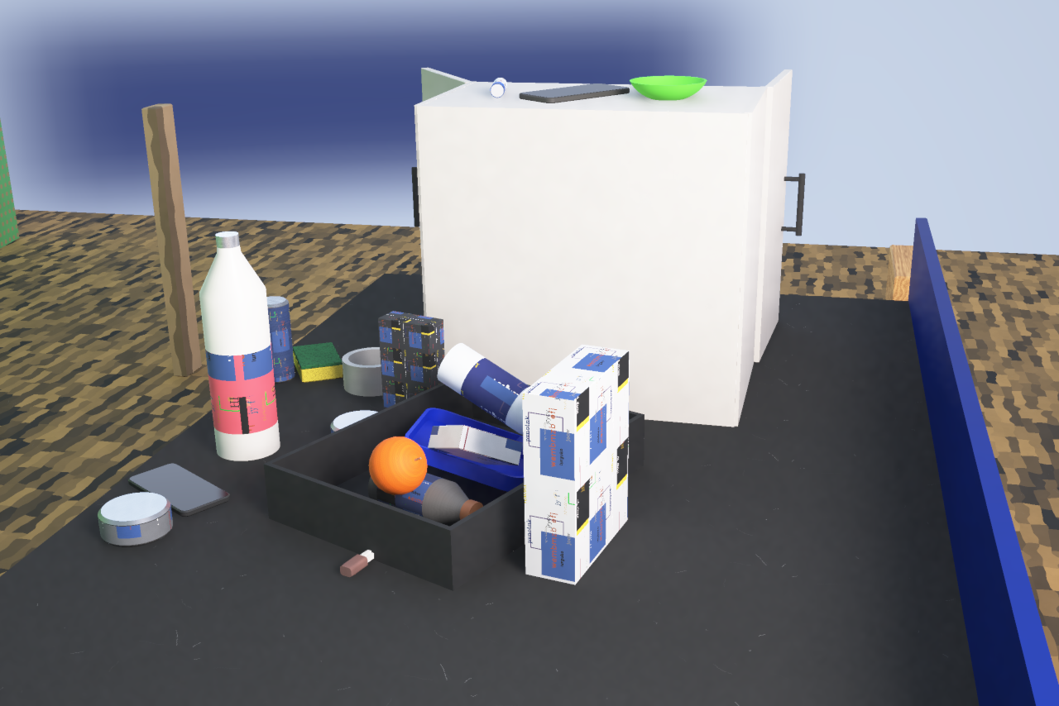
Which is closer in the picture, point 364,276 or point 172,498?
point 172,498

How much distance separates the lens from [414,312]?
2.312 m

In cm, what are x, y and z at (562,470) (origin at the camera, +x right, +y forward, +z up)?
(3.5, 131.6, -12.7)

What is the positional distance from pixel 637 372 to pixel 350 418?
0.420 m

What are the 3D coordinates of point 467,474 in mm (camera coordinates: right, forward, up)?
(-77, 1513, -150)

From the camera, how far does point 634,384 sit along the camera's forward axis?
1.786 m

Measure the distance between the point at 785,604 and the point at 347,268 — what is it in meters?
4.590

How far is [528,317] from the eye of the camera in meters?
1.794

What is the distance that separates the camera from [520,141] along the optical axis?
1.709m

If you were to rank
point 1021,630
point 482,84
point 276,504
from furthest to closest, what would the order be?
point 482,84 > point 276,504 > point 1021,630

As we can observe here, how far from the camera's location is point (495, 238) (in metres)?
1.767

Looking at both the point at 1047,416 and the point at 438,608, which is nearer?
the point at 438,608

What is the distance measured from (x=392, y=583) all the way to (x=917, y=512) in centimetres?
65.3

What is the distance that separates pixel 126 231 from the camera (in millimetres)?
6454

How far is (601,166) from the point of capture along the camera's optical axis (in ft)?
5.550

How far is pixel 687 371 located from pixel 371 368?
49.1cm

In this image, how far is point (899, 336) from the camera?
7.016 feet
